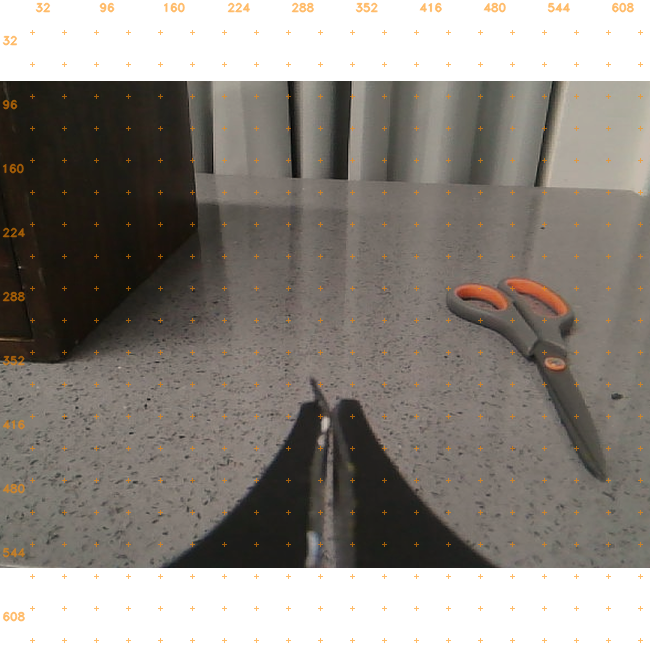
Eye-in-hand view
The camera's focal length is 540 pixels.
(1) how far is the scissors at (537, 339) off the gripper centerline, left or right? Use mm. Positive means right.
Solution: 122
